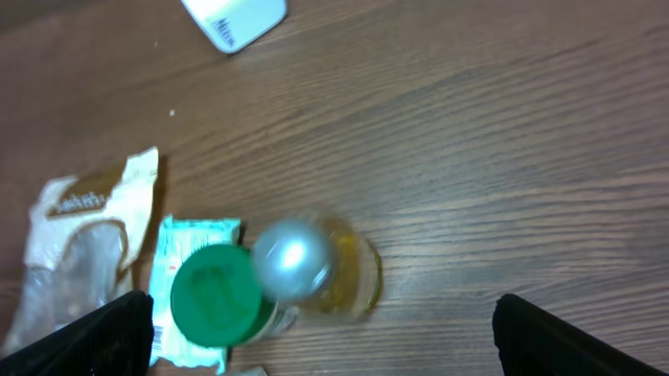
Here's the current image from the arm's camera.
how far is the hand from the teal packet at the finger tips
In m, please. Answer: 0.236
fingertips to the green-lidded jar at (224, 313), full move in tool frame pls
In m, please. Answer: 0.067 to the left, 0.088 down, 0.086 forward
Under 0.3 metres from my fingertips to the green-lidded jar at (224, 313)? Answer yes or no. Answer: Yes
